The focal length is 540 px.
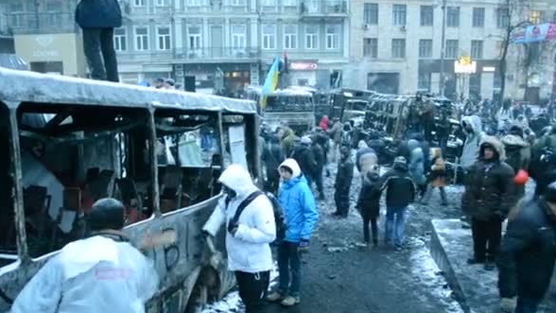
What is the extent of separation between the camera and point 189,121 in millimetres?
6518

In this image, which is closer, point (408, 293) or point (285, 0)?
point (408, 293)

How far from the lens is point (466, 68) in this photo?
4293 cm

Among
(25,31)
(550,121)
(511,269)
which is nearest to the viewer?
(511,269)

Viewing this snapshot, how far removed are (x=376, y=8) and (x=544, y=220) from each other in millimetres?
44227

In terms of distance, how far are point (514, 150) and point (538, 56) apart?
42455mm

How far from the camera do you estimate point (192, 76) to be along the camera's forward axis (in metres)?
42.0

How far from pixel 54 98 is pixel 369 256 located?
6449mm

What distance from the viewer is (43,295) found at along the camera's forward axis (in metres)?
2.72

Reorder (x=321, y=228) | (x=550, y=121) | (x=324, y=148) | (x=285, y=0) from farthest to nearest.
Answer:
(x=285, y=0)
(x=550, y=121)
(x=324, y=148)
(x=321, y=228)

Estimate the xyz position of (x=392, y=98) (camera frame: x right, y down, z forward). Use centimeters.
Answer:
(419, -210, 1951)

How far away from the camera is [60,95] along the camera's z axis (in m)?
3.29

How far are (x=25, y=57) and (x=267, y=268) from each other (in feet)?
92.3

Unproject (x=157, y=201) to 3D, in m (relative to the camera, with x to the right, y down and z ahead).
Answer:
(-1.01, 0.38, 4.49)

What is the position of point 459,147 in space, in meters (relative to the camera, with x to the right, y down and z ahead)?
(5.11, -0.24, 15.11)

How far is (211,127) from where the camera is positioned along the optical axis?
20.9ft

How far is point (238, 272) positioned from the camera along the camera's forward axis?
5.15 meters

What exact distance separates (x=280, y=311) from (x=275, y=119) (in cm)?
1590

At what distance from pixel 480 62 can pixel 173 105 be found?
1905 inches

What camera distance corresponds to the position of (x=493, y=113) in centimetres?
3278

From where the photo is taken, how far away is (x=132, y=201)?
5320mm

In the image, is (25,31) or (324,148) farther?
(25,31)

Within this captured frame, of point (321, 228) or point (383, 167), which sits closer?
point (321, 228)
